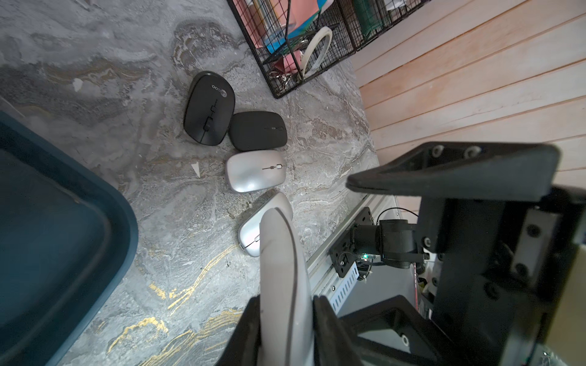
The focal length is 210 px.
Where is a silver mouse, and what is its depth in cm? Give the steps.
Location: (255, 169)
Edges: (252, 151), (259, 189)
Span in pixels = √((259 - 252)² + (189 - 151)²) = 39 px
Real span ≈ 5.5 cm
Depth = focal length × real span / span in pixels = 210 × 5.5 / 39 = 29.6 cm
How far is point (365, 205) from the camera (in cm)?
55.4
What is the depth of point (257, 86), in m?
0.352
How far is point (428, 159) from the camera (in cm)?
12.6
